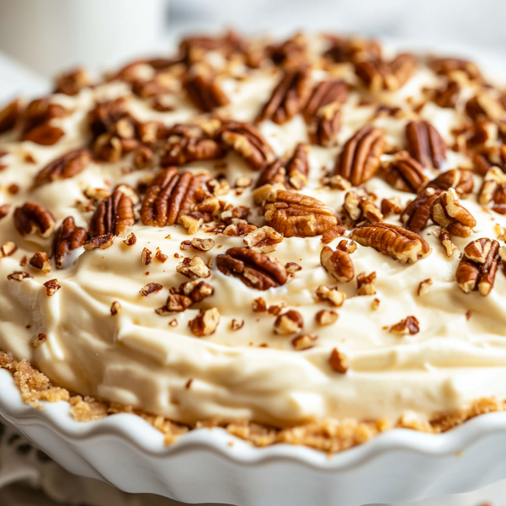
what is distance of the chopped pecan @ 392,241 to the camera
(in cm) Digits only.
36.2
What is the longest measurement of the chopped pecan @ 392,241, in cm? Digits only.
3.0
